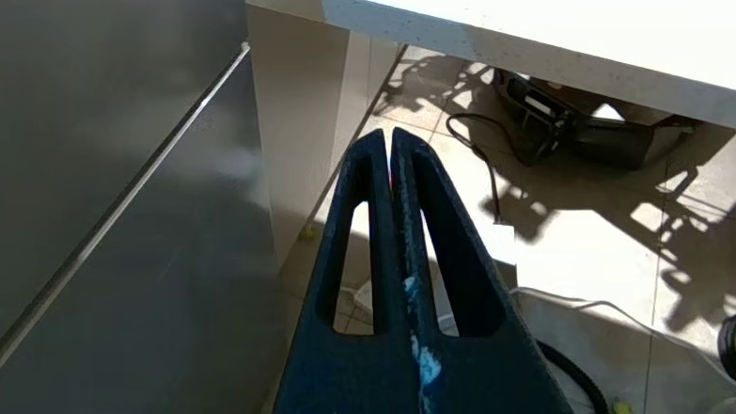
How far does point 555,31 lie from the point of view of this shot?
About 22.1 in.
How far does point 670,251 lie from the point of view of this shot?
About 55.6 in.
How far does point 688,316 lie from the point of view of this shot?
About 51.7 in.
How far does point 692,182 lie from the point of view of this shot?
About 60.6 in.
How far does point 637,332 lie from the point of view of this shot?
About 50.6 in.
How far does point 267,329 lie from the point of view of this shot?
About 38.4 in.
